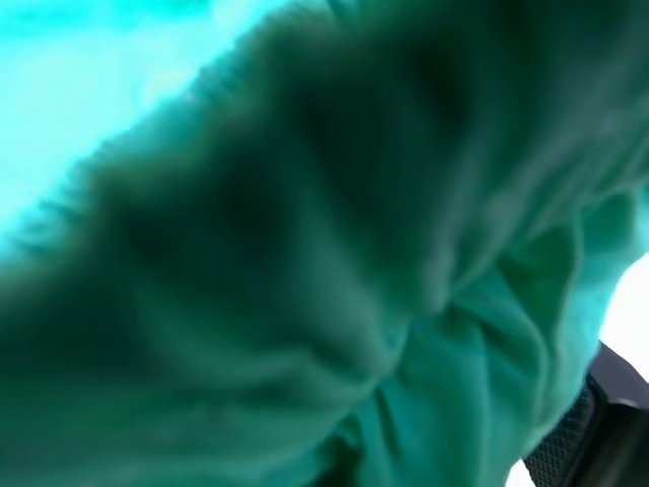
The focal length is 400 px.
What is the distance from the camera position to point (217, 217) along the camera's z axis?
0.055 m

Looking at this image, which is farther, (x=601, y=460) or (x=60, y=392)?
(x=601, y=460)

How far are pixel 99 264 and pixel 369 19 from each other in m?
0.050

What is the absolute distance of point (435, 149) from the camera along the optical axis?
0.060 metres

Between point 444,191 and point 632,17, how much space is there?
1.54 inches

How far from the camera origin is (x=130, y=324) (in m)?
0.052

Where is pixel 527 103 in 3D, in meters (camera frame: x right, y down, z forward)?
(0.032, -0.022, 0.062)

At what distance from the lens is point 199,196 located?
5.5 centimetres

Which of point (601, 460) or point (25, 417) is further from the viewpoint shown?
point (601, 460)

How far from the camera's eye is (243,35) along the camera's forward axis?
68mm

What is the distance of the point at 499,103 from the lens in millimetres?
61

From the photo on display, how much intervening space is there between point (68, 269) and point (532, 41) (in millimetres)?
73

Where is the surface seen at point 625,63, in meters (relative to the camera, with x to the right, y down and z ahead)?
(0.049, -0.029, 0.064)

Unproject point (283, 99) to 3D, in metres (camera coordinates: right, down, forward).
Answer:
(-0.005, -0.020, 0.057)

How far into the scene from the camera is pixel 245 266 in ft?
0.182

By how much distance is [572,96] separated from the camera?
64mm

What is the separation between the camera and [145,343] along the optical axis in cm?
5.3

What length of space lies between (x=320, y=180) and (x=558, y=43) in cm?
4.1
